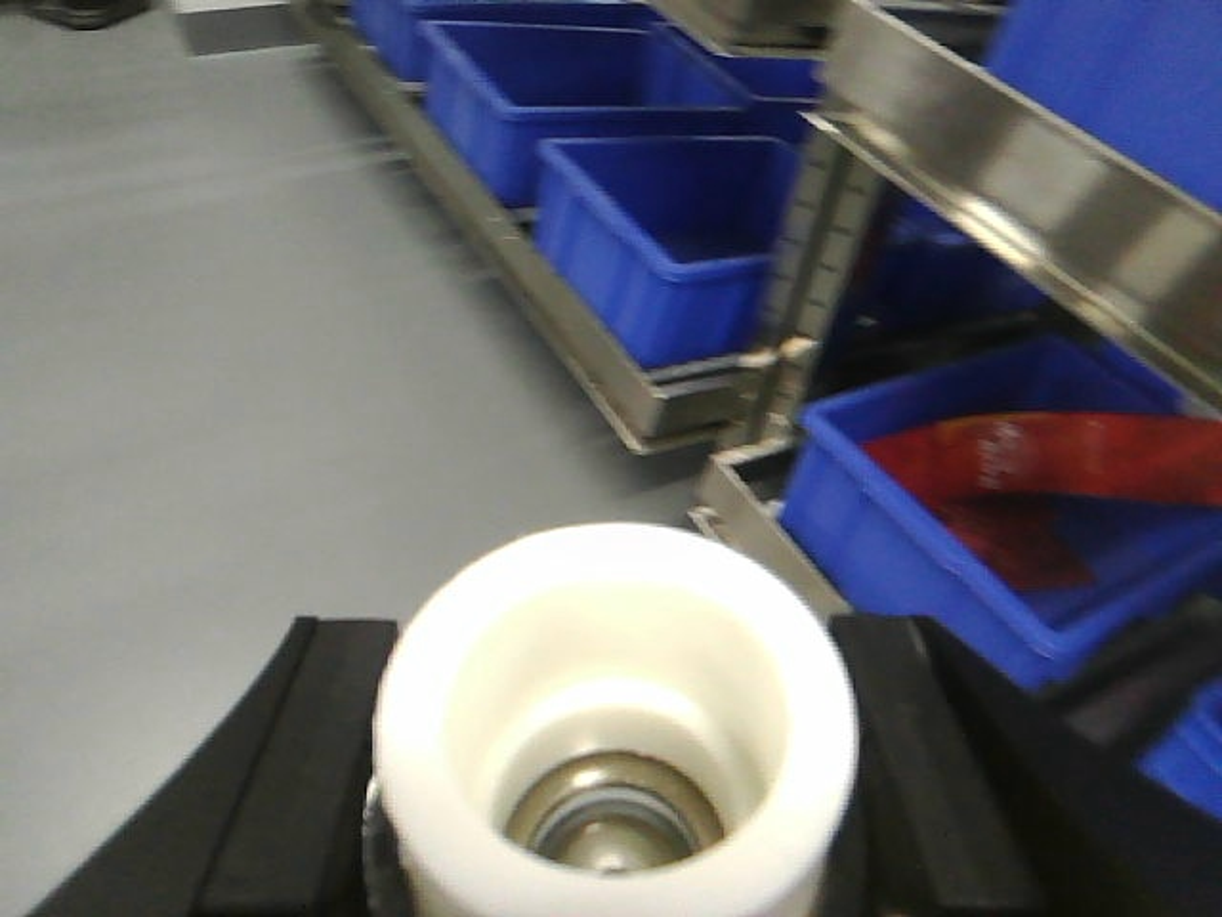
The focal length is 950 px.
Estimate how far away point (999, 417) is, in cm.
116.5
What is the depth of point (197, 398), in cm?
159.8
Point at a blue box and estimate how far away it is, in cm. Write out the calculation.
Pixel: (583, 85)
Edge pixels: (430, 114), (741, 114)
Size in the image = 741 - 430 = 311 px
Physical size ≈ 51.8 cm
Distance from the camera = focal length · physical size / size in the image = 950 · 51.8 / 311 = 158.2 cm
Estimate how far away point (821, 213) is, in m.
1.041
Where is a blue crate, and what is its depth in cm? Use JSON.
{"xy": [631, 249], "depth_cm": 119.4}
